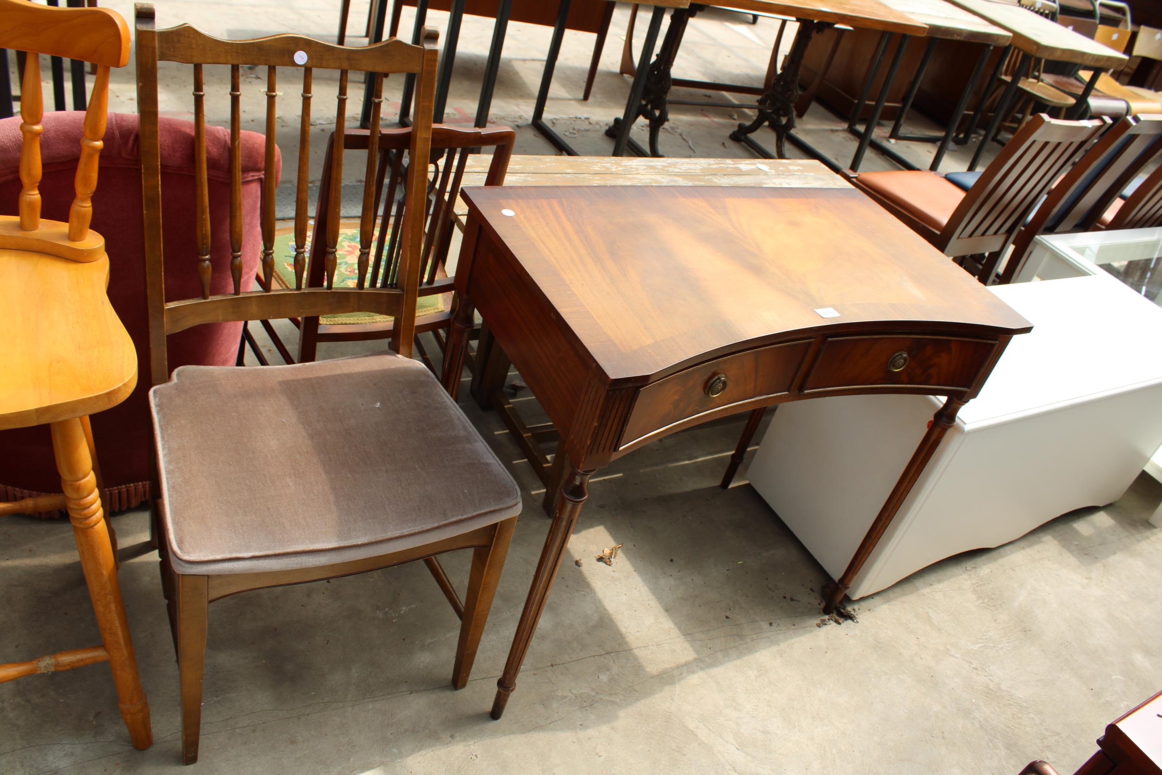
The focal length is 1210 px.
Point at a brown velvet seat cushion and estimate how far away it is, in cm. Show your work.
Position in the image: (317, 465)
Endpoints: (161, 465), (498, 465)
Span in pixels = 498 - 161 = 337 px
Real span ~ 42.6 cm
Distance from the camera = focal length * real span / span in pixels = 1210 * 42.6 / 337 = 153.0 cm
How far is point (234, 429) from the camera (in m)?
1.530
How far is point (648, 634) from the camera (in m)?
2.001
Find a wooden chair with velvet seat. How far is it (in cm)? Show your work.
Position in the image: (322, 416)
Endpoints: (194, 759), (270, 38)
Span in pixels = sqrt((270 - 194)**2 + (759 - 38)**2) = 725 px
Real span ~ 91.3 cm
Distance from the camera = focal length * real span / span in pixels = 1210 * 91.3 / 725 = 152.4 cm
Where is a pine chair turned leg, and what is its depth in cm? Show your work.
Position in the image: (100, 572)
Endpoints: (63, 420), (142, 748)
Span in pixels = sqrt((142 - 63)**2 + (748 - 420)**2) = 337 px
Real span ~ 39.9 cm
Distance from the camera = focal length * real span / span in pixels = 1210 * 39.9 / 337 = 143.3 cm
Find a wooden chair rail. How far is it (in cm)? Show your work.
Position in the image: (285, 52)
Endpoints: (157, 45), (422, 59)
Span in pixels = sqrt((422 - 157)**2 + (59 - 45)**2) = 265 px
Real span ~ 32.5 cm
Distance from the camera = focal length * real span / span in pixels = 1210 * 32.5 / 265 = 148.4 cm
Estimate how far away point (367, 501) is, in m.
1.494
